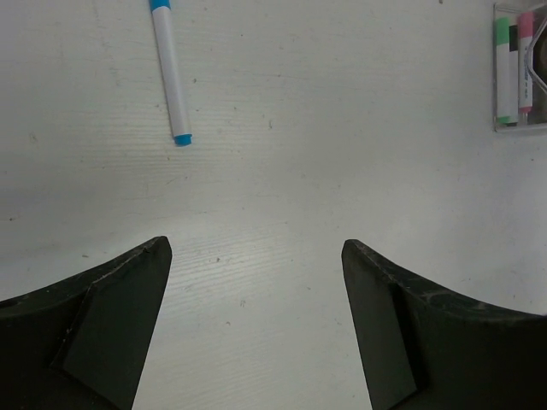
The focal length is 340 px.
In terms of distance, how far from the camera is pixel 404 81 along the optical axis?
344 millimetres

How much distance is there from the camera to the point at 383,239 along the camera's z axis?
0.35 m

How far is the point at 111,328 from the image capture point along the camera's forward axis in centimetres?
9.6

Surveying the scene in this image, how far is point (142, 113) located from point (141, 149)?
0.98 inches

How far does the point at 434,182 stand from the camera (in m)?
0.38

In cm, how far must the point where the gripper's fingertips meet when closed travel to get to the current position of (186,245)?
12.0

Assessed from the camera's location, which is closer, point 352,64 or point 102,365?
point 102,365

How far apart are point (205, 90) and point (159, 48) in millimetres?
42

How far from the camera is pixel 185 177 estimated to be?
251 mm

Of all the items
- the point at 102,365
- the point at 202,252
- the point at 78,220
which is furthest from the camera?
the point at 202,252

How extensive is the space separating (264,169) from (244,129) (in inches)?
1.44

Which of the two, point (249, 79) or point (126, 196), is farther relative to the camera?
point (249, 79)

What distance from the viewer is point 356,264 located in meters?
0.13

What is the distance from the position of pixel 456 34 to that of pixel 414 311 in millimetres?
412

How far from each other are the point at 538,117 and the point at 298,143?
356 mm

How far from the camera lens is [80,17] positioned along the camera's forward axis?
8.31 inches

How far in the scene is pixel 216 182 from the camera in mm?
262

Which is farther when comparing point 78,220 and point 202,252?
point 202,252

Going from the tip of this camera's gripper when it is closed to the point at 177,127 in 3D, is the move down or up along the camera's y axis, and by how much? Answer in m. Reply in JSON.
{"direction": "up", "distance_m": 0.074}

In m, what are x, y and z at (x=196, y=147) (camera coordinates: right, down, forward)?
(-0.053, -0.046, 0.252)

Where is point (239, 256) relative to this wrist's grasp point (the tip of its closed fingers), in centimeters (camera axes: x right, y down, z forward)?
(-1.7, 2.3, 12.7)

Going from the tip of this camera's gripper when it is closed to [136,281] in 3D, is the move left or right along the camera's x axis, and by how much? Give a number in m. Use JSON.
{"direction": "left", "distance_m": 0.039}

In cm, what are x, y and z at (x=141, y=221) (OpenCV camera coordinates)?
(-9.0, 1.0, 23.9)

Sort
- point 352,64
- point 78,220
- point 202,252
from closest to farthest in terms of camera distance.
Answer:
point 78,220, point 202,252, point 352,64

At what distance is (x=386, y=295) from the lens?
94 millimetres

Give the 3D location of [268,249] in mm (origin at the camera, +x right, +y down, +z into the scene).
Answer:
(2, 36, 288)
